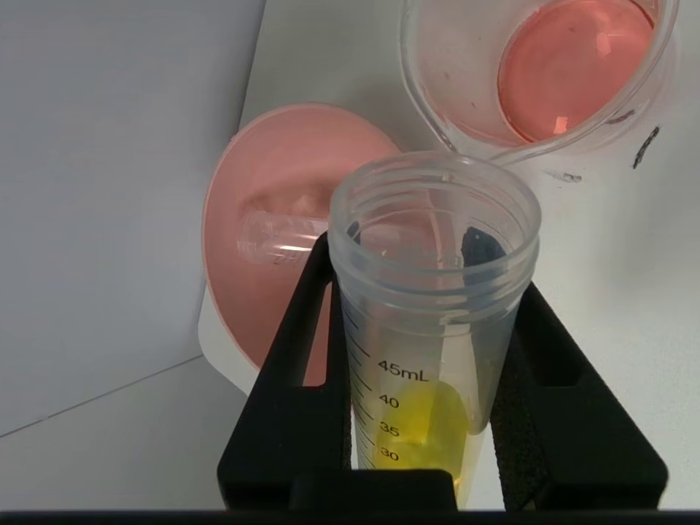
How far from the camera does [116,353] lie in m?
0.352

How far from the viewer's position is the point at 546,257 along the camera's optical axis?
0.245m

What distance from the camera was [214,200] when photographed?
0.269 meters

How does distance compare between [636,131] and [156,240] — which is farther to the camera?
[156,240]

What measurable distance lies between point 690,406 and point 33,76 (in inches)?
13.99

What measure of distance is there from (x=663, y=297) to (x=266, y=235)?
0.214m

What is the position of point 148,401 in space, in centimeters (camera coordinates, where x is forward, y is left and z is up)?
(40.2, 16.9, -11.7)

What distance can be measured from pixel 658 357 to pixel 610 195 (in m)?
0.083

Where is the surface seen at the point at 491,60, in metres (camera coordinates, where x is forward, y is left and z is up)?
(0.240, -0.074, 0.105)

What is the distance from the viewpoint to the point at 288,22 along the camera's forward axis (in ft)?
1.004

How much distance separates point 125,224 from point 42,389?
0.401 feet

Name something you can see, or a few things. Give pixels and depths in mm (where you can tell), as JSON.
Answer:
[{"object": "pink bowl", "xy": [272, 182], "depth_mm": 281}, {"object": "empty clear tube", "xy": [272, 237]}, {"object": "beaker", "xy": [542, 72]}]

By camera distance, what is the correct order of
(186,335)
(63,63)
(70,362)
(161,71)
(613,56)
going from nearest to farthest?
(613,56)
(63,63)
(161,71)
(70,362)
(186,335)

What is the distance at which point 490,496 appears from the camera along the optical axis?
0.958 ft

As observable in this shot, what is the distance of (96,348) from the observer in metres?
0.335

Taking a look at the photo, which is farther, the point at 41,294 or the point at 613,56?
the point at 41,294

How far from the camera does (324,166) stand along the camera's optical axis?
278 millimetres

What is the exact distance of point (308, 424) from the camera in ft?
0.235
